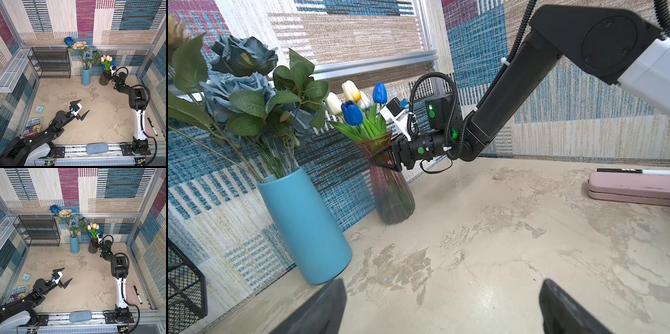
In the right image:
Operator: TCP to the short tulips at column 354, row 103, side/vertical/depth components? Reply in plain English.
Robot: Relative to the gripper's fingertips, the short tulips at column 354, row 103 is positioned 18.2 cm to the left, 1.9 cm up and 40.5 cm forward.
Operator: distance left right from fingers to the blue vase at column 306, row 225? Reply in plain English.
Robot: The TCP must translate sideways to align with the blue vase at column 306, row 225, by 24.3 cm to the left.
Operator: Along the line the hand is pointing, how far ahead of the fingertips does the blue vase at column 306, row 225 lie? Reply in plain English.
Robot: Only counting the approach direction, the blue vase at column 306, row 225 is forward of the fingertip plane by 23.7 cm.
